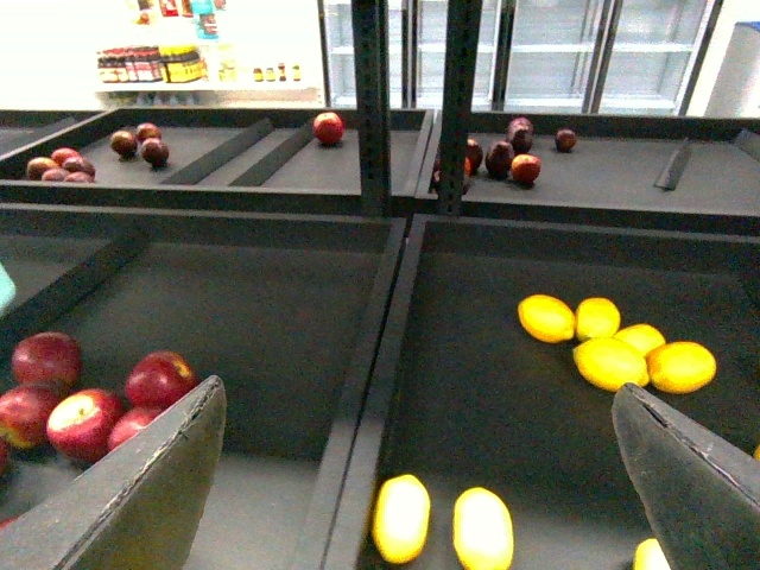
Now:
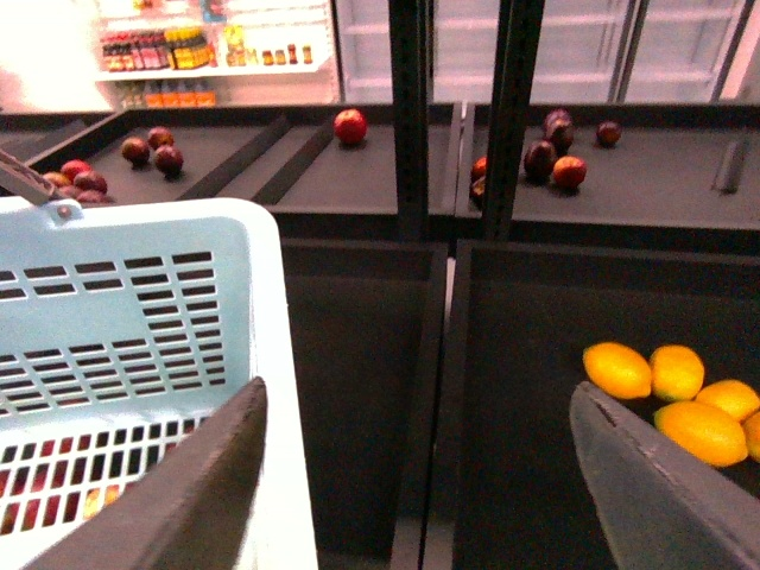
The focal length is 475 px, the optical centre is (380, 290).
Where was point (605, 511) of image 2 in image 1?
on the gripper
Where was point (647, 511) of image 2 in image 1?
on the gripper
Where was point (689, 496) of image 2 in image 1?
on the gripper
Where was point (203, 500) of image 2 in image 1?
on the gripper
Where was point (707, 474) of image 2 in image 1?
on the gripper
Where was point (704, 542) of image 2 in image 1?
on the gripper
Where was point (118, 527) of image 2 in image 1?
on the gripper
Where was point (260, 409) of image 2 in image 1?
on the gripper
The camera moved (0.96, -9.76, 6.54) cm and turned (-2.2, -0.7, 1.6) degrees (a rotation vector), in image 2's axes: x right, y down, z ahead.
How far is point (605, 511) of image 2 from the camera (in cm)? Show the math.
Same point in image 1: it moves with the camera, so can't triangulate
Depth ≈ 8.8 cm
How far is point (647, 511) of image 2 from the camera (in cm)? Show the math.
Same point in image 1: it moves with the camera, so can't triangulate
Depth ≈ 7.6 cm
